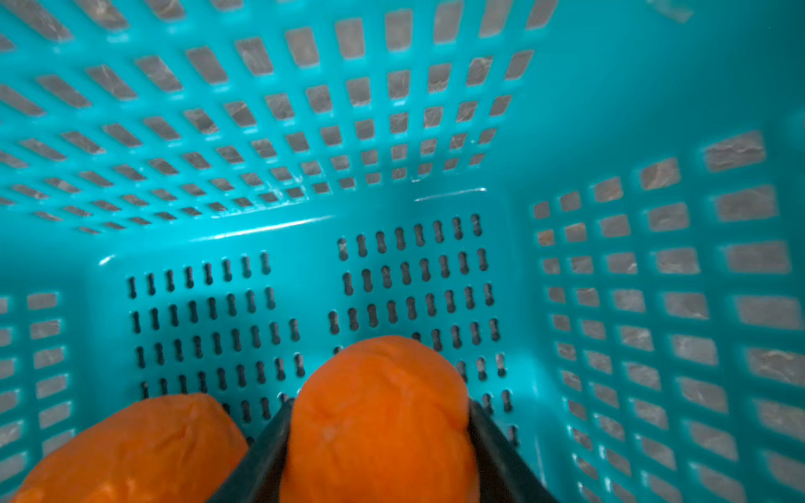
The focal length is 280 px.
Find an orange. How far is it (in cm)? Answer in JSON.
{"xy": [353, 437], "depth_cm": 6.8}
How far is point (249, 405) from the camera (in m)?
0.14
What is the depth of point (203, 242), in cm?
14.2
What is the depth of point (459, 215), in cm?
14.2
